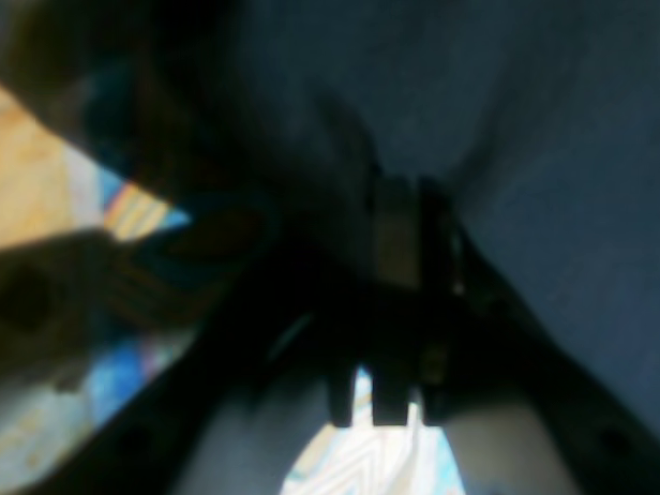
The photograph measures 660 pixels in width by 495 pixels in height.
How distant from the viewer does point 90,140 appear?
0.081 meters

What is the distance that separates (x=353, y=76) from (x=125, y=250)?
44 millimetres

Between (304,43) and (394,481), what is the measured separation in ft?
0.392

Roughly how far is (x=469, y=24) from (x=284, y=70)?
0.043 metres

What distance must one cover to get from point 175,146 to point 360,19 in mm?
36

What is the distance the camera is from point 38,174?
7.9 centimetres

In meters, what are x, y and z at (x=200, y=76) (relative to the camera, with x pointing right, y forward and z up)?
(-0.017, 0.080, 0.023)

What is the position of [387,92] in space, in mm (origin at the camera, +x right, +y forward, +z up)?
(10, 101, 27)

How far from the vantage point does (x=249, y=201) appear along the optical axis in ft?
0.297

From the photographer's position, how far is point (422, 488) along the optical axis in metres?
0.168

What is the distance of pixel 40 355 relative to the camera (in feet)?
0.284

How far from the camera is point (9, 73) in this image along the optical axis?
7.3 cm

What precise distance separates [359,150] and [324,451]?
0.072 m

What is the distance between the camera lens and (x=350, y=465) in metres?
0.143

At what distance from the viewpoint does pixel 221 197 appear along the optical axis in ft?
0.287

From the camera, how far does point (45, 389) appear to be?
0.089m

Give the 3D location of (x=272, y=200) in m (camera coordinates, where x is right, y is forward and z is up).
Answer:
(-0.009, 0.093, 0.007)

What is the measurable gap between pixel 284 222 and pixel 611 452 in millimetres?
58
